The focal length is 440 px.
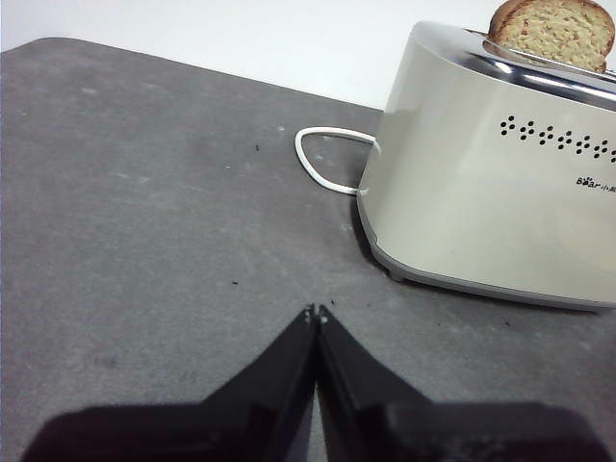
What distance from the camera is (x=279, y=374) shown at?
8.9 cm

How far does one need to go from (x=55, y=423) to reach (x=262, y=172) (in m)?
0.428

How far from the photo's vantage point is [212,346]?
269 mm

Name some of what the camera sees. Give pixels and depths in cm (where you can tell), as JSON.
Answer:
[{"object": "white cable", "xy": [308, 167]}, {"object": "toaster", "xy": [480, 192], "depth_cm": 30.4}]

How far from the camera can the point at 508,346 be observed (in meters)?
0.335

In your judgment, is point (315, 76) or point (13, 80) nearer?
point (13, 80)

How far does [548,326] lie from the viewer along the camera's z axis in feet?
1.200

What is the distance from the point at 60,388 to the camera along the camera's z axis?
0.742ft

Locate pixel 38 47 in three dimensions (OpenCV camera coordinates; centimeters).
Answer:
(-40.0, -26.7, 63.3)

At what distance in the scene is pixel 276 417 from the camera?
7.3cm

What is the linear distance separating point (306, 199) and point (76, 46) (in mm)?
490

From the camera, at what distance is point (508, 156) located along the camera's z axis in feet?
0.947

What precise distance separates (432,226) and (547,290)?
0.120 metres

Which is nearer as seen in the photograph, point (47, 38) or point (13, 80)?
point (13, 80)

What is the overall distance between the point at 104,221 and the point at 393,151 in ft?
0.761

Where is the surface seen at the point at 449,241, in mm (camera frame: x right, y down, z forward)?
(101, 7, 328)

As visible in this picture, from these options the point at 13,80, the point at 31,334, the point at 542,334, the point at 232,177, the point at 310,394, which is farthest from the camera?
the point at 13,80

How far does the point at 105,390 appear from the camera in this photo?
0.757 feet
